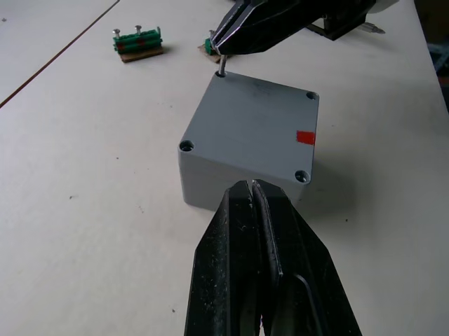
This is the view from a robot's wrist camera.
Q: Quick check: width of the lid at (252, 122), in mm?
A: About 69 mm.
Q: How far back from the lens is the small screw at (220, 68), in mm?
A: About 179 mm.
